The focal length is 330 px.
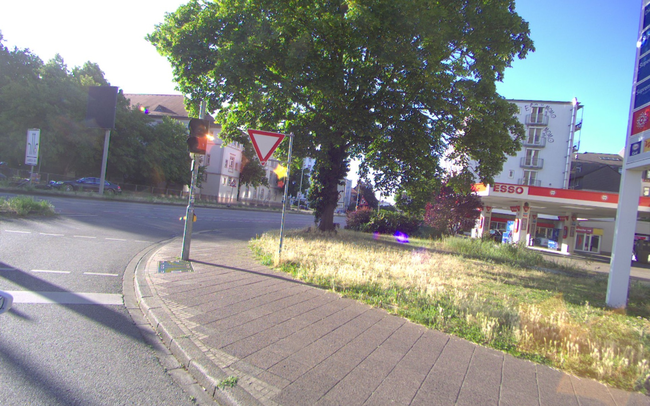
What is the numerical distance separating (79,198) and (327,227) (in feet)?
53.9

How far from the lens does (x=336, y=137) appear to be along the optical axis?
989 cm

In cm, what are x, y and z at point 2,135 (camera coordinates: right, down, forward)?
(-3116, -709, 3217)

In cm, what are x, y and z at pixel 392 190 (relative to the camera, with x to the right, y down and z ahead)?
(220, -68, 1117)

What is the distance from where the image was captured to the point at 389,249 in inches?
487

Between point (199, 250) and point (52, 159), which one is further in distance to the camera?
point (52, 159)

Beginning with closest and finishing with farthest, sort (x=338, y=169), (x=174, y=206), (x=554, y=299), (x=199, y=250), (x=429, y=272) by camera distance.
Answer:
1. (x=554, y=299)
2. (x=429, y=272)
3. (x=199, y=250)
4. (x=338, y=169)
5. (x=174, y=206)

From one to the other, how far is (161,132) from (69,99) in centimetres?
946

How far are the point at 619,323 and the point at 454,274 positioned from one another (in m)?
3.40

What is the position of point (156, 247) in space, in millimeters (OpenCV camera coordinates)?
(-4724, 952, 9313)

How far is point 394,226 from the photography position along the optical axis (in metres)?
21.7

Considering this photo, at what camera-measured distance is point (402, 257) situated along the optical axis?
10.4m

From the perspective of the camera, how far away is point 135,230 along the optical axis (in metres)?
12.1

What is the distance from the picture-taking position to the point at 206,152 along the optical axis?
7276 millimetres

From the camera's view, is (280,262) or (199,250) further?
(199,250)

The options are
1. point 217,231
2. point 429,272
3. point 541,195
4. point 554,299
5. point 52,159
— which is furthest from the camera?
point 52,159

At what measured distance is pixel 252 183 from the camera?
62.5 metres

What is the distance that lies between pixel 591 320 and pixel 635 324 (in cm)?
95

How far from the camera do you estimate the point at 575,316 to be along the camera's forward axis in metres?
5.17

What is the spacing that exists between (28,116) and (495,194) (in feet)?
134

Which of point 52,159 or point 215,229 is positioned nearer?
point 215,229

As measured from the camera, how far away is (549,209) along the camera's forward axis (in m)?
29.1

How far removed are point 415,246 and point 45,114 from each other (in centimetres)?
3690
